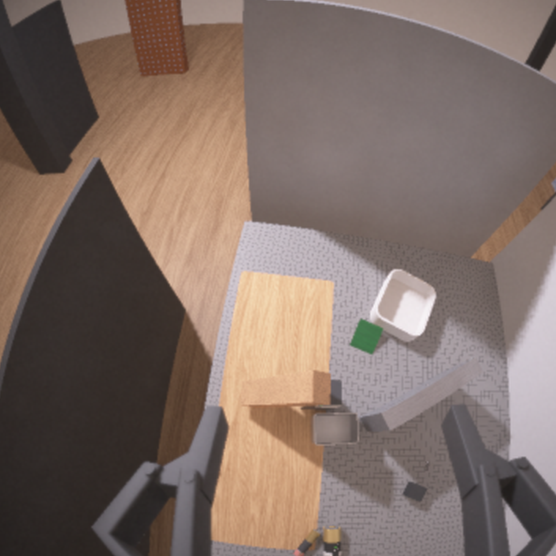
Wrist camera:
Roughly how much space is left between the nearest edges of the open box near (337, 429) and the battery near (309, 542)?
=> 17.3 centimeters
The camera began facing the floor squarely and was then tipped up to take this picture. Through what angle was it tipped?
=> 28 degrees
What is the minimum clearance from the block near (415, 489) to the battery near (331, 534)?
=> 14.0 centimeters
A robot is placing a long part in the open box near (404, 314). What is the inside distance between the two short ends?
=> 12.7 centimeters
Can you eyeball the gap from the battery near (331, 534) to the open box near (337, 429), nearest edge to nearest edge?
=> 16.8 centimeters
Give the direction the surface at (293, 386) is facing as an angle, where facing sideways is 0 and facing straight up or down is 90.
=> 38 degrees
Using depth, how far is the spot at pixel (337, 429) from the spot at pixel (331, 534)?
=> 21.2 centimeters
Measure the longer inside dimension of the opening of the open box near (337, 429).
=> 7.7 centimeters
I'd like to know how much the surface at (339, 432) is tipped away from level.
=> 0 degrees
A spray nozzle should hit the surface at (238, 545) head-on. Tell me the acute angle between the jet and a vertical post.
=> 1 degree
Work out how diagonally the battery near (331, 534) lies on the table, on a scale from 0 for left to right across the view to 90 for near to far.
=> 88 degrees
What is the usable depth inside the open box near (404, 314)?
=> 4.0 centimeters
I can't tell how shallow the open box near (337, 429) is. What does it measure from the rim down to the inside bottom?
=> 5.6 centimeters
